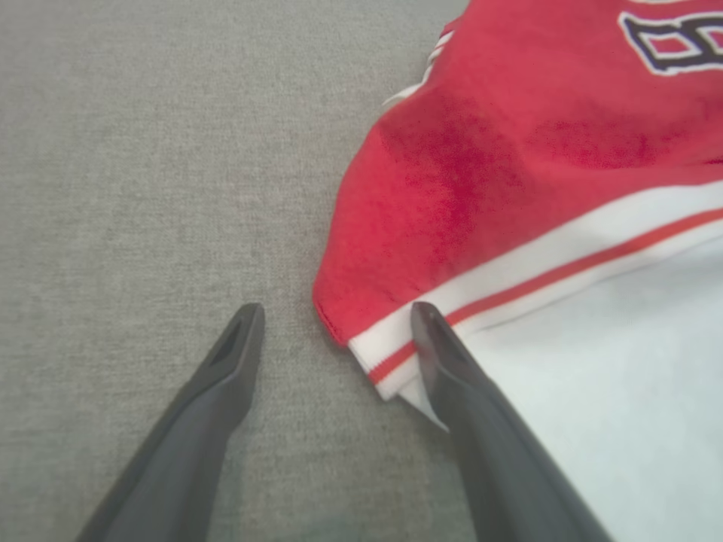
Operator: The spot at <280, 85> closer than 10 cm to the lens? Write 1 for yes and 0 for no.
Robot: 0
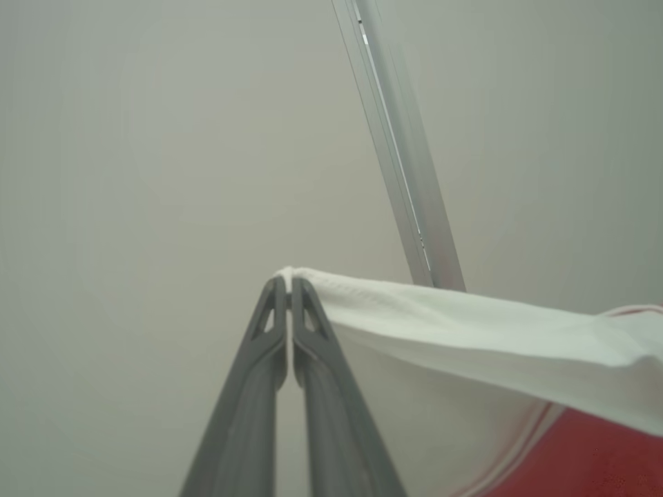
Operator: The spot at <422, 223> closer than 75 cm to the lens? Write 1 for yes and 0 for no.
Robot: 1
